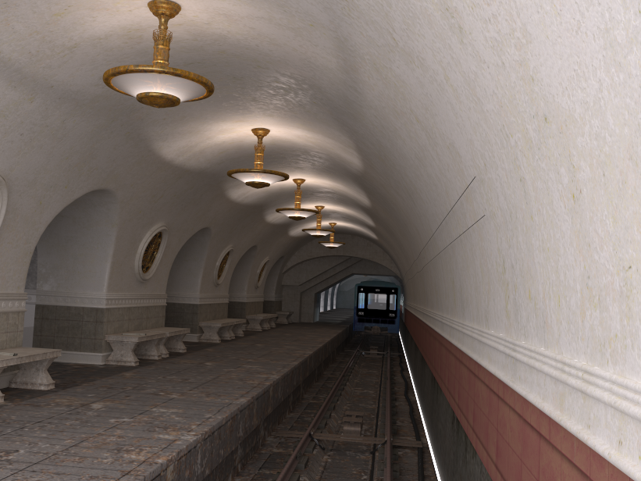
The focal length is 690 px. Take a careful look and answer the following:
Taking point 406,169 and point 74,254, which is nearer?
point 406,169

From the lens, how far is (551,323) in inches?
116

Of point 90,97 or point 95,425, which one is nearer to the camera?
point 95,425

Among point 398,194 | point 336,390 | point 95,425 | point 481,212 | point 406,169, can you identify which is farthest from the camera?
point 336,390

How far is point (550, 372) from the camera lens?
113 inches

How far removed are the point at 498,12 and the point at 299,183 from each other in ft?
43.8

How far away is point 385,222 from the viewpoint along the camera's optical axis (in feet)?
55.9

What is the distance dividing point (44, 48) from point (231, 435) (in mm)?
4661

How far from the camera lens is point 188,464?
627 centimetres

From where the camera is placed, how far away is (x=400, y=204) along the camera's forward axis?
11.1m

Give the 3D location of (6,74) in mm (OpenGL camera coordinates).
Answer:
(-3091, 1634, -6723)

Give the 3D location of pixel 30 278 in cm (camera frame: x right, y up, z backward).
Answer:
(-515, -67, -1209)

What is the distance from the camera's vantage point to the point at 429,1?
11.2 ft

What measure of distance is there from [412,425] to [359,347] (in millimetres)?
16430

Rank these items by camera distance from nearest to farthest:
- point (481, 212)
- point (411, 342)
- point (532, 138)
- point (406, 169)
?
1. point (532, 138)
2. point (481, 212)
3. point (406, 169)
4. point (411, 342)

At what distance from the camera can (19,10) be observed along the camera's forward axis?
19.5 feet

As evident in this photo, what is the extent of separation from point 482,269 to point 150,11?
13.0ft

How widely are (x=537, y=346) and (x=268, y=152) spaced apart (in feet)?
33.3

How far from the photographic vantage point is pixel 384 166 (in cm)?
957

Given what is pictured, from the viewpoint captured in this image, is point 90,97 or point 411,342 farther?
point 411,342

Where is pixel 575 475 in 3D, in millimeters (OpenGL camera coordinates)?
(930, -856, -2555)

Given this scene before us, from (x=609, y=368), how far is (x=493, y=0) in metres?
1.40

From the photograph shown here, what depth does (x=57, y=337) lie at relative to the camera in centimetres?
1194
